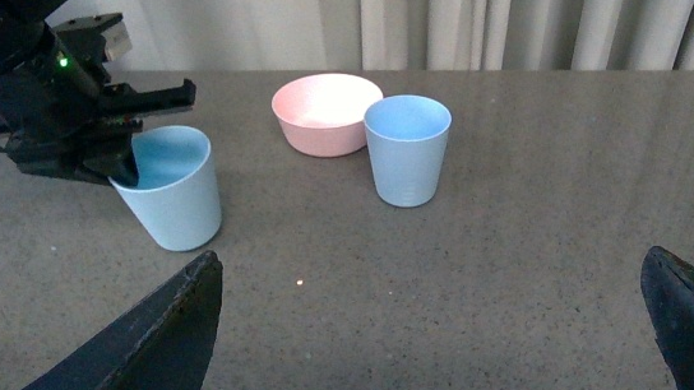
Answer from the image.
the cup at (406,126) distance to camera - 48.5 cm
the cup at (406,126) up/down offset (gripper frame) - 15.5 cm down
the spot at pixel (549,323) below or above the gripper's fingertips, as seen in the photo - below
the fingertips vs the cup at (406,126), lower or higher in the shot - lower
